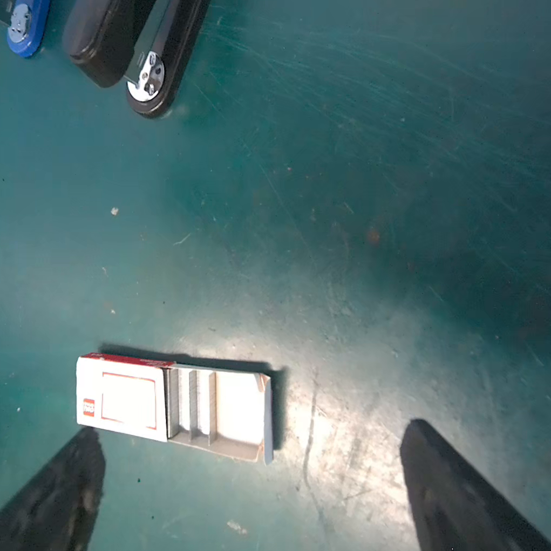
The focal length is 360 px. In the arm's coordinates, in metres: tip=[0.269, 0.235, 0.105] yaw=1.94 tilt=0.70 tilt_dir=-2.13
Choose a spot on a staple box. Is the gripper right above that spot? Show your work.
Staple box: pixel (125, 404)
Where the gripper would land: (327, 359)
Offset right in the image: about -0.118 m
Offset up in the image: about -0.035 m
Image right, in the arm's axes = (cos(yaw), sin(yaw)) = (cos(1.94), sin(1.94)) = (-0.361, 0.933)
Image up, in the arm's axes = (-sin(yaw), cos(yaw)) = (-0.933, -0.361)
Move = offset right * image right + offset up * image up = -0.118 * (-0.361, 0.933) + (-0.035) * (-0.933, -0.361) = (0.075, -0.097) m
Goal = tip + move = (0.269, 0.235) + (0.075, -0.097) = (0.344, 0.138) m
Length of the move = sqrt(0.075^2 + (-0.097)^2) = 0.123 m
Lined up (within 0.02 m)? 0.123 >= 0.02, so no
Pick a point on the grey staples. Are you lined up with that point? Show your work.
Grey staples: pixel (193, 404)
Where the gripper would land: (327, 359)
Offset right in the image: about -0.076 m
Offset up in the image: about -0.031 m
Image right, in the arm's axes = (cos(yaw), sin(yaw)) = (cos(1.94), sin(1.94)) = (-0.361, 0.933)
Image up, in the arm's axes = (-sin(yaw), cos(yaw)) = (-0.933, -0.361)
Move = offset right * image right + offset up * image up = -0.076 * (-0.361, 0.933) + (-0.031) * (-0.933, -0.361) = (0.056, -0.060) m
Goal = tip + move = (0.269, 0.235) + (0.056, -0.060) = (0.325, 0.175) m
Length of the move = sqrt(0.056^2 + (-0.060)^2) = 0.082 m
Lined up (within 0.02 m)? 0.082 >= 0.02, so no
